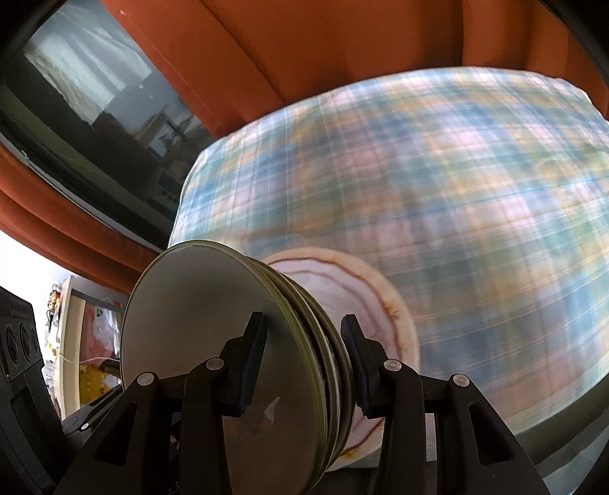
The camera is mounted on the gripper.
### Could you estimate how far pixel (178,155) is from the camera in centimetres?
179.8cm

### How far away does pixel (376,440) sit from the point where this was shot in centimetres?
12.9cm

### For pixel (130,344) and pixel (397,99), which is farther from the camera?
Pixel (397,99)

### Tell me the distance from the viewpoint to pixel (395,106). Answer in centimetres.
31.2cm

